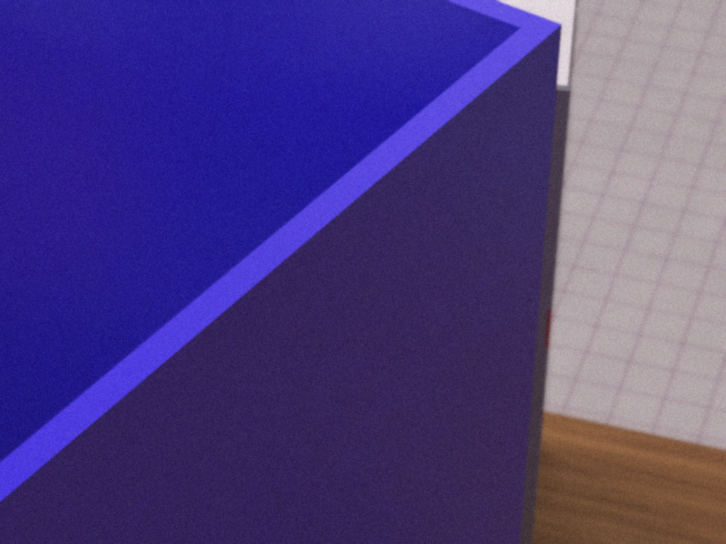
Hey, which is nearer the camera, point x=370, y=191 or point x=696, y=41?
Point x=370, y=191
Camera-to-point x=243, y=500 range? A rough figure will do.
45 cm
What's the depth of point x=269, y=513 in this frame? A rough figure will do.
46 cm
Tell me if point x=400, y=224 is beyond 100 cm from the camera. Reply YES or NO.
NO
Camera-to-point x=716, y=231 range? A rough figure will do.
220 cm
